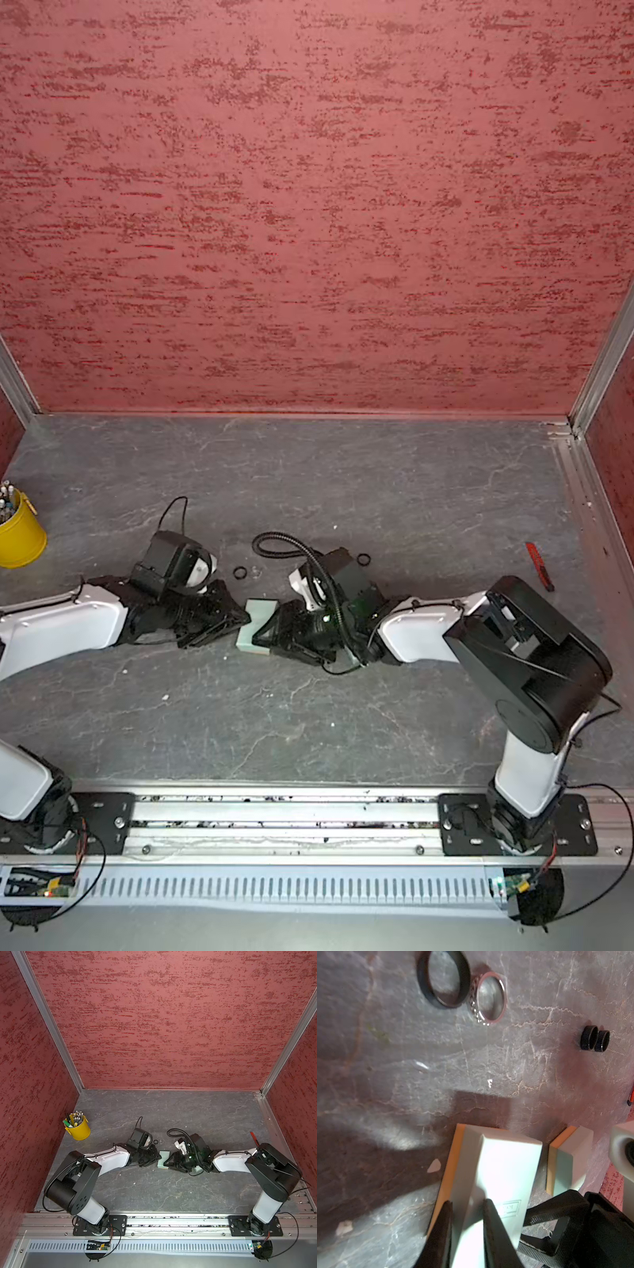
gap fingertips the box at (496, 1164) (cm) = 2.7
